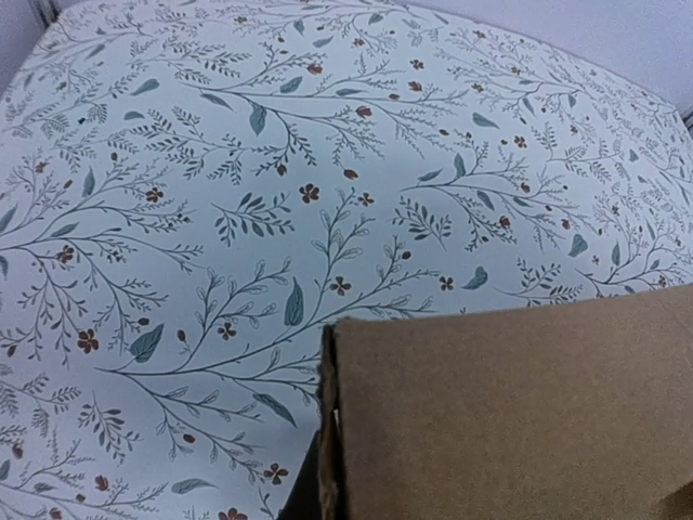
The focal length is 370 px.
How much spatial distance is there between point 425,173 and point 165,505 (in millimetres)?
333

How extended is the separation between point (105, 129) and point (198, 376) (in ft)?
0.803

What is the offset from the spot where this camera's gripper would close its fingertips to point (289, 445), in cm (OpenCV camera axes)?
(-3.6, 7.4, 12.9)

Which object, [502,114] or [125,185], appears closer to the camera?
[125,185]

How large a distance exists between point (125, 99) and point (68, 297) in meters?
0.201

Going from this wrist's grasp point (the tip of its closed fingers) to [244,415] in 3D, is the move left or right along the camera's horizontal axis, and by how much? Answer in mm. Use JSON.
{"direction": "left", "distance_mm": 66}

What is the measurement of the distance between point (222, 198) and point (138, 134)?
11.3 centimetres

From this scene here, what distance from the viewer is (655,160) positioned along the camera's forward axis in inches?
15.86

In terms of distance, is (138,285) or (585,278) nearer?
(138,285)

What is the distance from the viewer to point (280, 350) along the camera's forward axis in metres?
0.244

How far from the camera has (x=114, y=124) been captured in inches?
11.43

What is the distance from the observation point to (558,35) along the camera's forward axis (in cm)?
43.8

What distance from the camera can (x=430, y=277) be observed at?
11.02 inches

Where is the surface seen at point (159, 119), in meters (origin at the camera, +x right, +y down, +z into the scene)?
(-0.170, -0.125, 0.298)

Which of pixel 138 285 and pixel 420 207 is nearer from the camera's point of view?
pixel 138 285

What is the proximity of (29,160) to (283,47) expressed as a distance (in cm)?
29.0

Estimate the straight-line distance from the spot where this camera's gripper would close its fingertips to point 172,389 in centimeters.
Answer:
17.9

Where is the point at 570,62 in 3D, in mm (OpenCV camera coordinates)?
(353, -299, 447)

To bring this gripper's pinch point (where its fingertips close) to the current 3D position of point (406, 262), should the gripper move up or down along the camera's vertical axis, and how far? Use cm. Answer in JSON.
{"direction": "up", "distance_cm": 4.7}

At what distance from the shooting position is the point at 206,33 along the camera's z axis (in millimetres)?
350

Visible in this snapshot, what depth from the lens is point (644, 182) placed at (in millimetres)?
377

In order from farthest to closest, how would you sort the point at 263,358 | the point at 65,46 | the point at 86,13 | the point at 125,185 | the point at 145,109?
the point at 86,13, the point at 65,46, the point at 145,109, the point at 125,185, the point at 263,358

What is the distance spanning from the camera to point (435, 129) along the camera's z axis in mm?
337

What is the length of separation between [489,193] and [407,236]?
0.098 metres

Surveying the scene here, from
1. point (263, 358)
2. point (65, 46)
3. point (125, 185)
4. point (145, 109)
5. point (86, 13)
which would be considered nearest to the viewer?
point (263, 358)

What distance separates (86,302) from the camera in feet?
0.761

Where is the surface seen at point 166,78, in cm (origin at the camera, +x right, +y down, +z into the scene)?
(-18.0, -17.9, 31.8)
